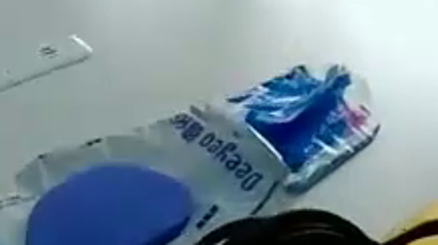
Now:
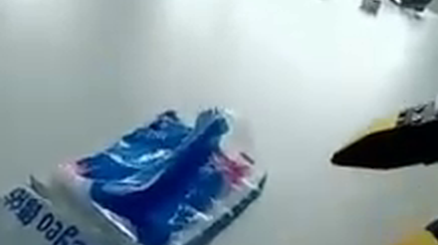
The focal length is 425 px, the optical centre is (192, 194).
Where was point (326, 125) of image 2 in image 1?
[428, 94]
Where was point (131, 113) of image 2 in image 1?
[266, 65]
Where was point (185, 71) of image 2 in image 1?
[303, 36]
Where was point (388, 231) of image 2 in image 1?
out of view
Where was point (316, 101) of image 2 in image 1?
[421, 71]
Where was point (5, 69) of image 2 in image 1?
[148, 21]
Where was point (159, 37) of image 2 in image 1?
[284, 3]
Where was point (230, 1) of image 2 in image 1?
out of view
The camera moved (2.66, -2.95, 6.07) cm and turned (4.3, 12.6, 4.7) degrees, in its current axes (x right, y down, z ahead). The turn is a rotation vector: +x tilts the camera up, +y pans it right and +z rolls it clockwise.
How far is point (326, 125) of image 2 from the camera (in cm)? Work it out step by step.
Same point in image 1: (428, 94)
Lens distortion: too large to triangulate
Depth by eye ≈ 41.7 cm
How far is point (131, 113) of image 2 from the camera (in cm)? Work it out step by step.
Same point in image 1: (266, 65)
Lens distortion: too large to triangulate
Depth by eye ≈ 36.6 cm
